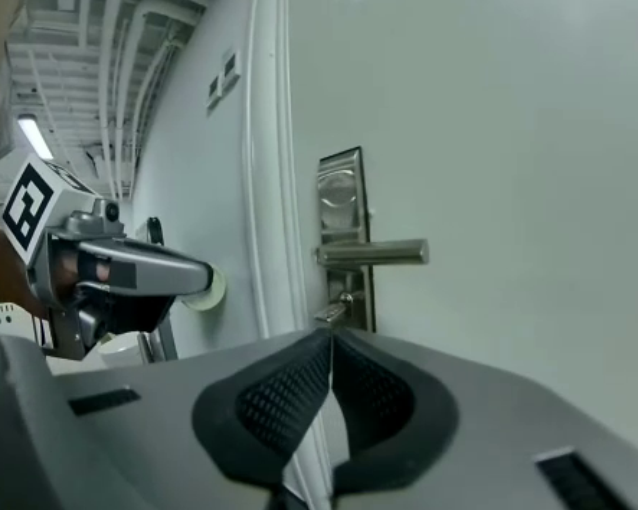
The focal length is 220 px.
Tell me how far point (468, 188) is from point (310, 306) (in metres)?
0.284

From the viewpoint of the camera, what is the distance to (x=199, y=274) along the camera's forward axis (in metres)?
0.166

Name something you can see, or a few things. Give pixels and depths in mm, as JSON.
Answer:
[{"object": "key", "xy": [333, 310], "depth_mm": 311}]

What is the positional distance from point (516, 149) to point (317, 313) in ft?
1.065

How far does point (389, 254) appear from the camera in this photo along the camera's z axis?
0.594 ft

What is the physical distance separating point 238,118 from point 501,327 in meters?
0.600

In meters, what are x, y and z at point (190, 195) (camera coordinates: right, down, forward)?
(-0.474, -0.208, 0.720)

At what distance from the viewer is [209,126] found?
56.0 centimetres

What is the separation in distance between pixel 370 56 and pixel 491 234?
0.264 m

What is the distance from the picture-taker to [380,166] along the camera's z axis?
0.781 ft

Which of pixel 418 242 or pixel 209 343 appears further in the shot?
pixel 209 343

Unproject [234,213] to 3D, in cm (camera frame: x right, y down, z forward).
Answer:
(-20.0, -9.3, 48.7)

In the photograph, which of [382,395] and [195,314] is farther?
[195,314]

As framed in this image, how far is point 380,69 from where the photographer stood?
207 mm

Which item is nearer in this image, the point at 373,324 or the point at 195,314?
the point at 373,324

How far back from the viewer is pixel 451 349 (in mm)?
217

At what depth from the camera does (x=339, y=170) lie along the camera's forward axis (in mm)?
270

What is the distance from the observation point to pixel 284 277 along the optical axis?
14.85 inches
